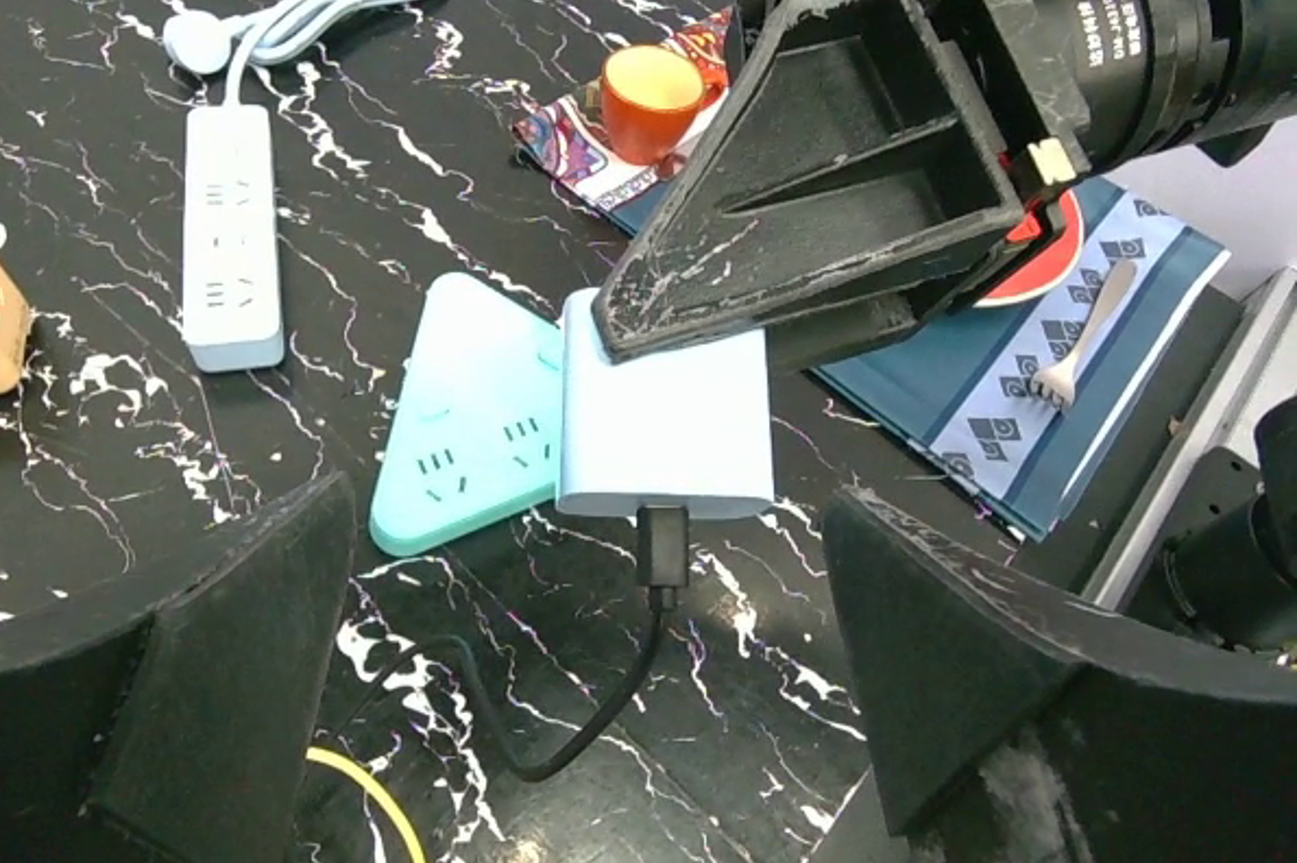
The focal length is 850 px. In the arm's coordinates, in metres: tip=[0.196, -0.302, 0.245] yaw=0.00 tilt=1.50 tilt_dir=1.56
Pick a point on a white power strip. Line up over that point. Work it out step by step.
White power strip: pixel (234, 327)
Where the gripper would land: (502, 795)
Error right in the picture ~ -0.146 m
Error up in the picture ~ 0.194 m
Picture right, in the arm's axes = (cos(yaw), sin(yaw)) = (cos(0.00), sin(0.00)) = (1.000, 0.000)
Picture up, in the arm's axes = (-sin(yaw), cos(yaw)) = (0.000, 1.000)
Move = error right * picture right + error up * picture up = -0.146 * (1.000, 0.000) + 0.194 * (0.000, 1.000) = (-0.146, 0.194) m
New position = tip + move = (0.196, -0.302) + (-0.146, 0.194) = (0.050, -0.108) m
Length of the move = sqrt((-0.146)**2 + 0.194**2) = 0.243 m
Lined up before the move (within 0.02 m)? 0.243 >= 0.02, so no
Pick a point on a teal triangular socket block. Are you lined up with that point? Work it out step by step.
Teal triangular socket block: pixel (471, 458)
Where the gripper would land: (502, 795)
Error right in the picture ~ -0.026 m
Error up in the picture ~ 0.131 m
Picture right, in the arm's axes = (cos(yaw), sin(yaw)) = (cos(0.00), sin(0.00)) = (1.000, 0.000)
Picture up, in the arm's axes = (-sin(yaw), cos(yaw)) = (0.000, 1.000)
Move = error right * picture right + error up * picture up = -0.026 * (1.000, 0.000) + 0.131 * (0.000, 1.000) = (-0.026, 0.131) m
New position = tip + move = (0.196, -0.302) + (-0.026, 0.131) = (0.170, -0.171) m
Length of the move = sqrt((-0.026)**2 + 0.131**2) = 0.134 m
Lined up (within 0.02 m)? 0.134 >= 0.02, so no
